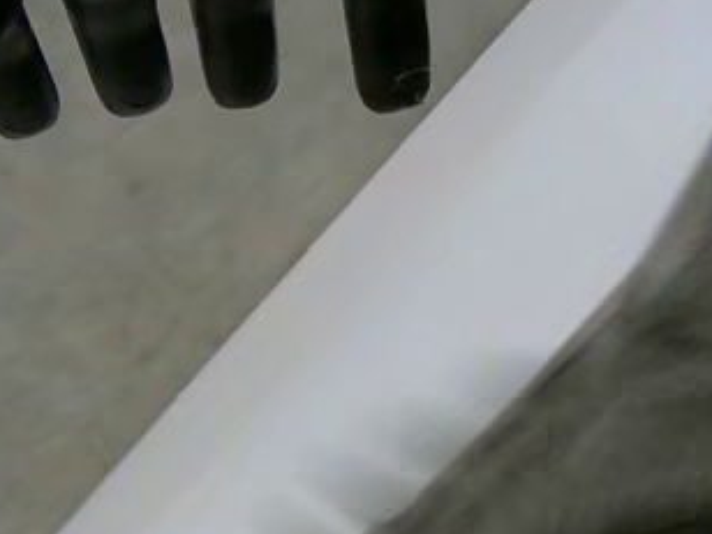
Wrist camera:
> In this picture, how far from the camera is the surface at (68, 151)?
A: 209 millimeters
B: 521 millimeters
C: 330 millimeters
B
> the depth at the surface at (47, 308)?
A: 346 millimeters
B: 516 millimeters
B
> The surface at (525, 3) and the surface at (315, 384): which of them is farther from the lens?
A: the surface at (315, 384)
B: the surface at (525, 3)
B
